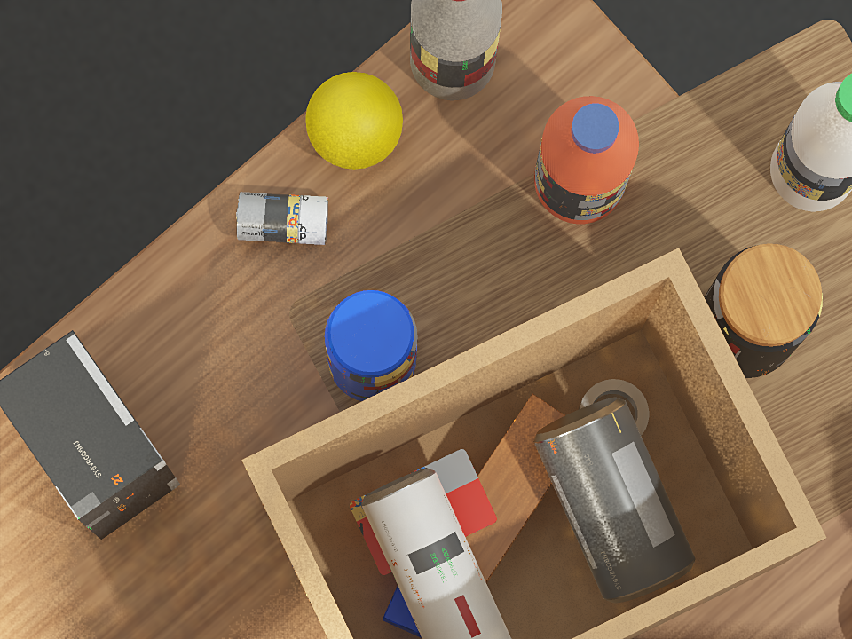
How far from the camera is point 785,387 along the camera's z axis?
2.114m

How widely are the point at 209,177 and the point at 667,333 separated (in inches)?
45.71

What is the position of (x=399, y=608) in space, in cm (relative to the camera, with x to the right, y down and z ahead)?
(-1.7, 19.3, 205.2)

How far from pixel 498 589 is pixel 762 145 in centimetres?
36.0

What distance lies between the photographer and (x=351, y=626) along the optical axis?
208.3 centimetres

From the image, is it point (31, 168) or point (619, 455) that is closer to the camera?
point (619, 455)

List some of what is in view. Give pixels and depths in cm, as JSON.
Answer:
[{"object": "box", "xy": [84, 437], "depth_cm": 194.7}, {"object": "jar", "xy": [370, 343], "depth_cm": 198.7}]

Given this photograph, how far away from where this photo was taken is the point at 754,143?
2.140 m

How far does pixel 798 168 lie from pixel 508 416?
0.262 m

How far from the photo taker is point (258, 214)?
82.53 inches

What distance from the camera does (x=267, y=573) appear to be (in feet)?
6.863

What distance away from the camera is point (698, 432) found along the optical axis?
208.4 centimetres

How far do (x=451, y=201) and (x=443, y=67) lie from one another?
0.394 ft

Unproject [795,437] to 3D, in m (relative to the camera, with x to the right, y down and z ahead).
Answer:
(0.253, 0.081, 2.109)

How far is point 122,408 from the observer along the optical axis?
195.0 cm

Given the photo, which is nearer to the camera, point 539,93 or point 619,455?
point 619,455

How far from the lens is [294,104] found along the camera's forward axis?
10.211ft

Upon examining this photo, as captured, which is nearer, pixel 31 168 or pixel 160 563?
pixel 160 563
